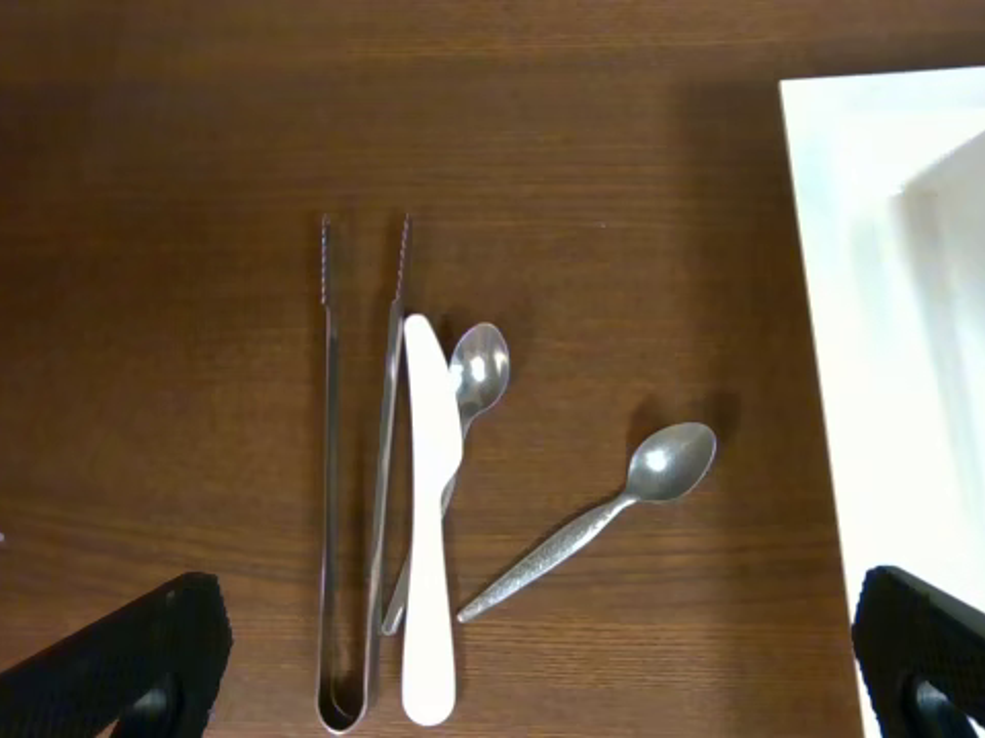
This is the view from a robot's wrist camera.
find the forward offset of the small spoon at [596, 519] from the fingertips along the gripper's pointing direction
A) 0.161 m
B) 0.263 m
A
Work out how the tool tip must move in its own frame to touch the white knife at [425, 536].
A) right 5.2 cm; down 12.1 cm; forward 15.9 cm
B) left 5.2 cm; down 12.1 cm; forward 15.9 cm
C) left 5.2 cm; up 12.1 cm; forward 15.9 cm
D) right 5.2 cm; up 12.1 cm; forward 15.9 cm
B
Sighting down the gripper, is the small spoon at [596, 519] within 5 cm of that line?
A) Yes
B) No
B
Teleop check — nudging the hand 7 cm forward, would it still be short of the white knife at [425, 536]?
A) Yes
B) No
A
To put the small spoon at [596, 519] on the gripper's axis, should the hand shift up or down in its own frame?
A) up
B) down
B
